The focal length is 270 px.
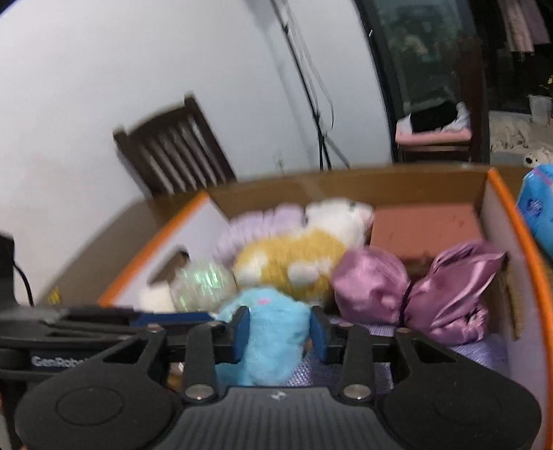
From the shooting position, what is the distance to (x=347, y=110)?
4.891ft

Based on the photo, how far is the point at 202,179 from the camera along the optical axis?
38.05 inches

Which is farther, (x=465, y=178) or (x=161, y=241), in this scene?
(x=161, y=241)

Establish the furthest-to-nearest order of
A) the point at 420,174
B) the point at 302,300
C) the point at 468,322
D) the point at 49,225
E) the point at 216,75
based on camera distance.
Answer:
the point at 216,75 > the point at 49,225 > the point at 420,174 > the point at 302,300 > the point at 468,322

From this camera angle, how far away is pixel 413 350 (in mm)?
69

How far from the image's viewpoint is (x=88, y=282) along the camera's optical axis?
0.423 meters

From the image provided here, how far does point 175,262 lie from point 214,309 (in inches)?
3.83

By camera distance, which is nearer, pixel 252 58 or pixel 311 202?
pixel 311 202

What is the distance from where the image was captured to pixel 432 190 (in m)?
0.211

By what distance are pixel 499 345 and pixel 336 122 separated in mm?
1629

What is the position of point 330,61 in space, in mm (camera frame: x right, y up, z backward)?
(306, 955, -1333)

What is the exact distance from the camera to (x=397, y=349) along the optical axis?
0.075m

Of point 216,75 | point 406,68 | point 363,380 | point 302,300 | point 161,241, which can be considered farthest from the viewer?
point 406,68

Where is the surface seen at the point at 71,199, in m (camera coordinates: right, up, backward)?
(-0.582, 0.089, -0.600)

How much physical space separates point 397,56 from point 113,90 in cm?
147.7

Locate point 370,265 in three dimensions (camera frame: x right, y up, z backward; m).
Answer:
(0.058, -0.024, -0.158)

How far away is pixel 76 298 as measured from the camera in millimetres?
390

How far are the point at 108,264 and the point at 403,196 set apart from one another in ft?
1.644

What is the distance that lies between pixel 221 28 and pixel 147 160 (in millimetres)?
877

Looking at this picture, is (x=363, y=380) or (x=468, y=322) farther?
(x=468, y=322)

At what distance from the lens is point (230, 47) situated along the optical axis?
116.0 cm

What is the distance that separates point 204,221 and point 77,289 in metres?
0.352

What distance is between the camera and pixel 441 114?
1061mm
